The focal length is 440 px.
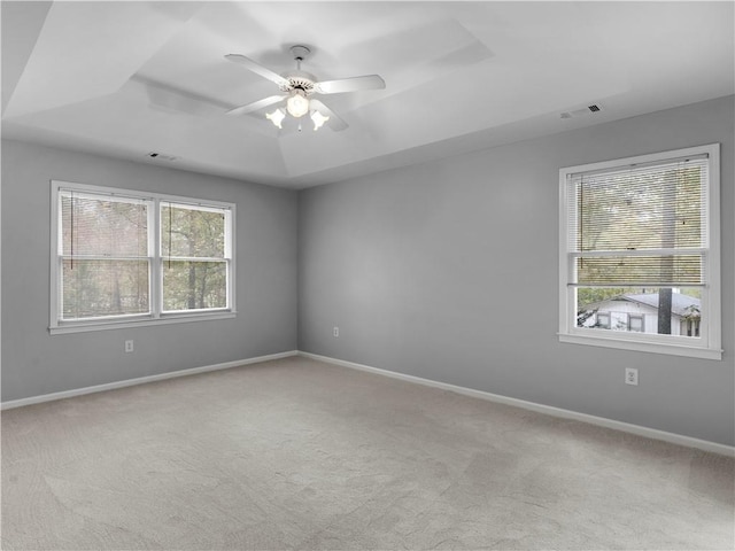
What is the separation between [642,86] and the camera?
9.50ft

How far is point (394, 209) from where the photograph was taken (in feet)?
16.6

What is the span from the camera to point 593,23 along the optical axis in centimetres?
239

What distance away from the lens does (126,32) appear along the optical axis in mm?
2547

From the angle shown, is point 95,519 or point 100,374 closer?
point 95,519

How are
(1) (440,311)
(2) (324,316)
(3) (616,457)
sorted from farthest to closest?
(2) (324,316), (1) (440,311), (3) (616,457)

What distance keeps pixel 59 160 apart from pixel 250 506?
3808 mm

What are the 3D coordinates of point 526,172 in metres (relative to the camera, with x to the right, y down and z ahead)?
(1.45, -0.93, 3.97)

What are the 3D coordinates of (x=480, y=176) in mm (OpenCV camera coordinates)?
(1112, -976, 4297)

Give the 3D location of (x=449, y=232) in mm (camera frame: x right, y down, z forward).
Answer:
(856, -449, 4555)

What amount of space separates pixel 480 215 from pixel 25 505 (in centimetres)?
398

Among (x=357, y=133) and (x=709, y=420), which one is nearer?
(x=709, y=420)

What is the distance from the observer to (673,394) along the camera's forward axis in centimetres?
320

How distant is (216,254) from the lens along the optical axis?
18.0 ft

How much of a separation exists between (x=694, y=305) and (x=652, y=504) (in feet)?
5.14

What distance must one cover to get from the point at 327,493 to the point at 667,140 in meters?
3.41

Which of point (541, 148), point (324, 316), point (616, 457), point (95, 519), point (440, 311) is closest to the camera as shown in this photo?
point (95, 519)

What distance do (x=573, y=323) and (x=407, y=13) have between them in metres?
2.74

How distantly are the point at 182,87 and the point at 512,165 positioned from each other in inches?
118

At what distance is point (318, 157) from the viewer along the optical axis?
4926 millimetres

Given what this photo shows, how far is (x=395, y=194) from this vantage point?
5051mm

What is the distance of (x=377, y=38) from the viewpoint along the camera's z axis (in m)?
2.93

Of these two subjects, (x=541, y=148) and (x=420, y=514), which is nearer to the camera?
(x=420, y=514)
